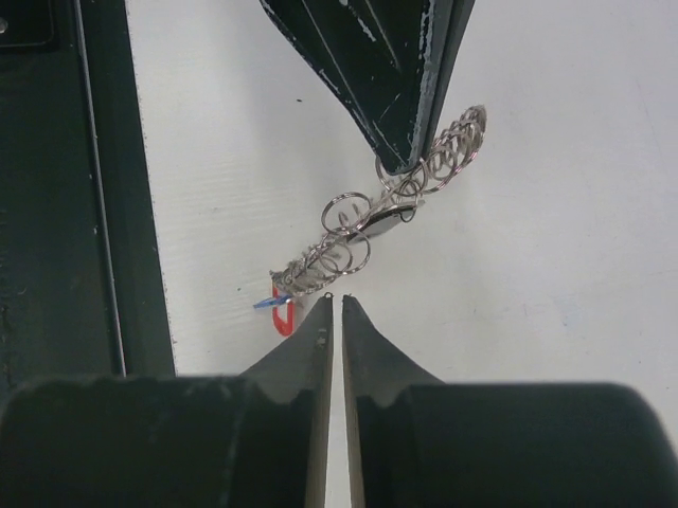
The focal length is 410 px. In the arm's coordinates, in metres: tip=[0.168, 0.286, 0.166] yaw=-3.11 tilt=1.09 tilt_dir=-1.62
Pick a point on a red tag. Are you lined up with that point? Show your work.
Red tag: at (281, 313)
Going straight down, the gripper lands at: (304, 325)
Gap right in the picture ≈ -0.017 m
Gap up in the picture ≈ 0.008 m
Picture right, in the arm's axes = (cos(yaw), sin(yaw)) = (cos(-3.11), sin(-3.11)) = (-1.000, -0.032)
Picture up, in the arm's axes = (-sin(yaw), cos(yaw)) = (0.032, -1.000)
Move = gap right × picture right + gap up × picture up = -0.017 × (-1.000, -0.032) + 0.008 × (0.032, -1.000) = (0.017, -0.007) m
Target = tip + move = (0.168, 0.286) + (0.017, -0.007) = (0.185, 0.279) m
Distance to move = √(0.017² + (-0.007)²) = 0.018 m
Lined up (within 0.02 m)? 0.018 < 0.02, so yes
